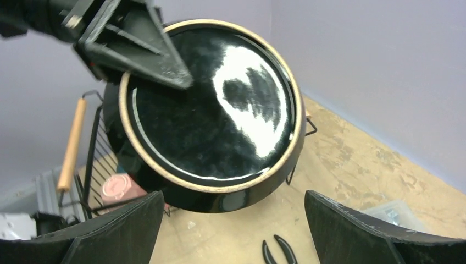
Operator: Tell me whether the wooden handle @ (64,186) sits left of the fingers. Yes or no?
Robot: yes
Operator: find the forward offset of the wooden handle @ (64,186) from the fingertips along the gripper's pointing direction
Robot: approximately 15.1 cm
